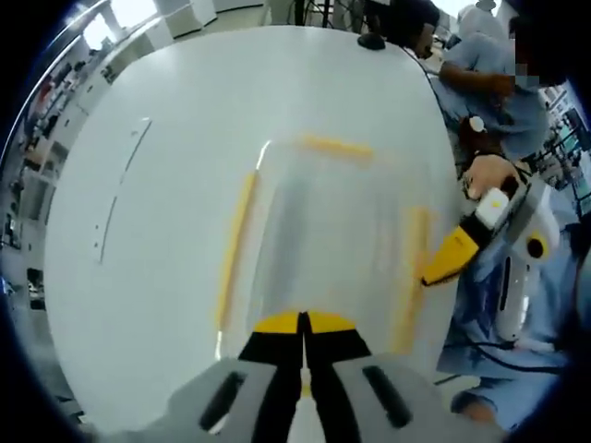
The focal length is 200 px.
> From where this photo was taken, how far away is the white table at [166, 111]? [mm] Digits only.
268
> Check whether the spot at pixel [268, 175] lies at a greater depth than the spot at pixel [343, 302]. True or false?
true
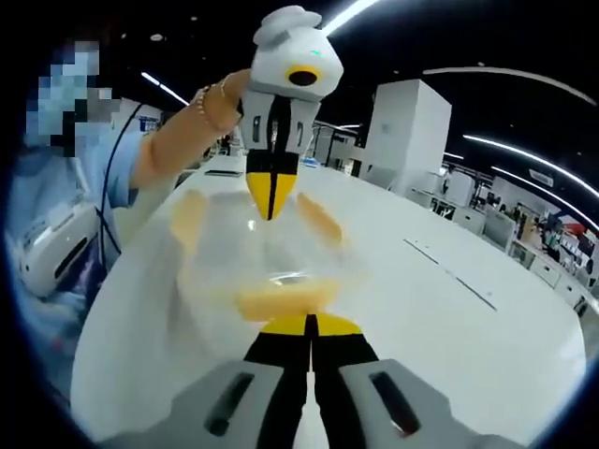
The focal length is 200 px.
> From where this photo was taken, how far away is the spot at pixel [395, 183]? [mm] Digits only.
2642
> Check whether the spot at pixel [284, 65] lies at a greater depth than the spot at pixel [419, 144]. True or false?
false
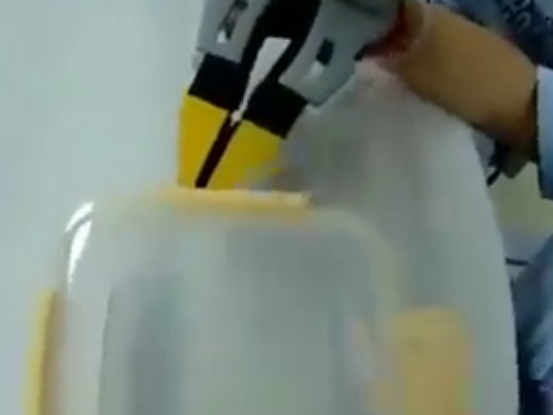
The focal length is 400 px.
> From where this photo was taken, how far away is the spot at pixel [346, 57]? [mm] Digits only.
178
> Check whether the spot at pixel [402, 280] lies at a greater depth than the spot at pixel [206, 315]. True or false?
true
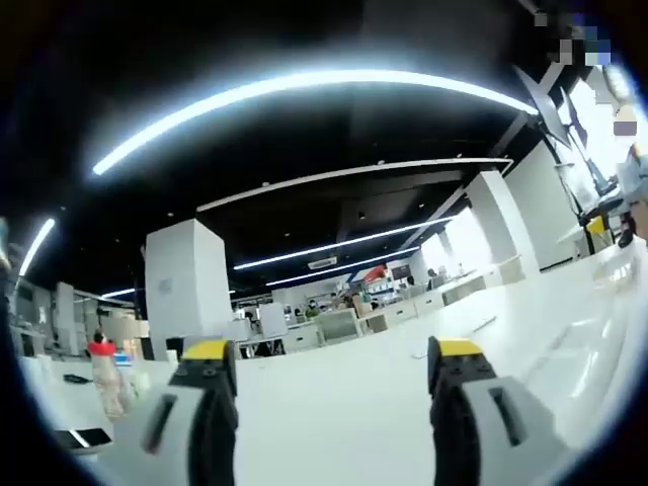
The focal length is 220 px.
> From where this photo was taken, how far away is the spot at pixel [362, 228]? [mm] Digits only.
4660
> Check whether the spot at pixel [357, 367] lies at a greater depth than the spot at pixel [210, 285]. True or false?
false
